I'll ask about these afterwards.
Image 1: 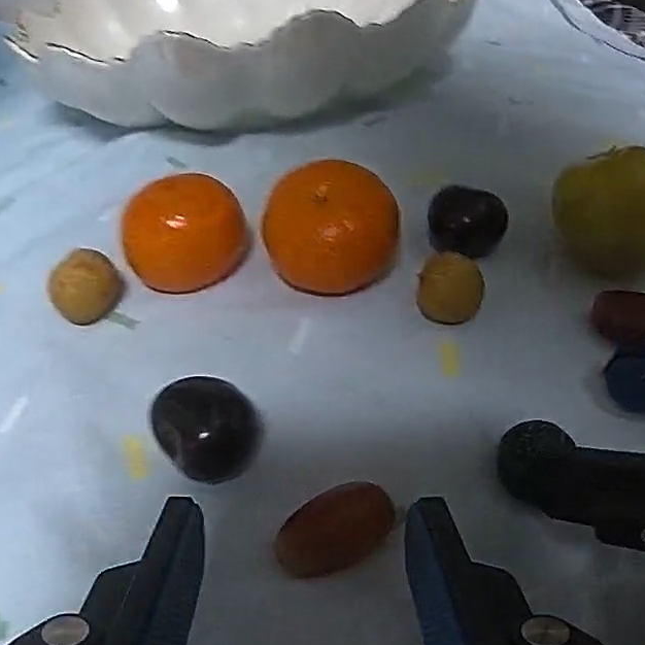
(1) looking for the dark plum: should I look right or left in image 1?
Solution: left
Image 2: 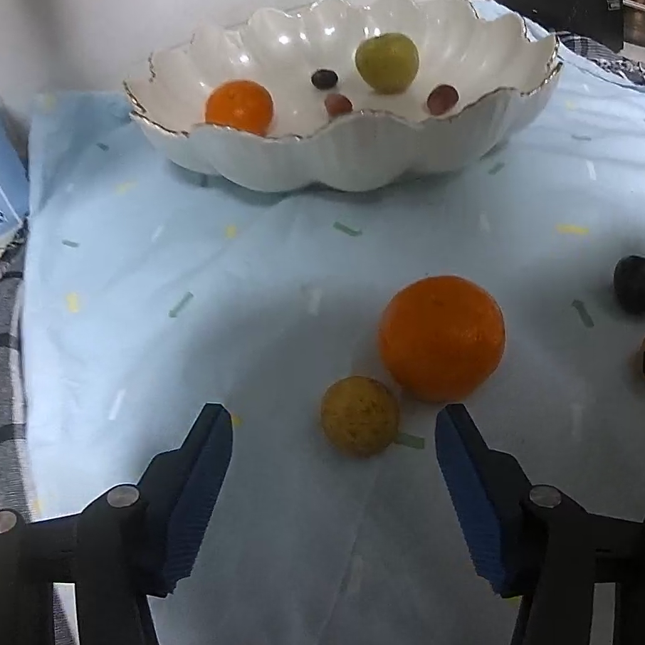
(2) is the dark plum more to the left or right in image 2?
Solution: right
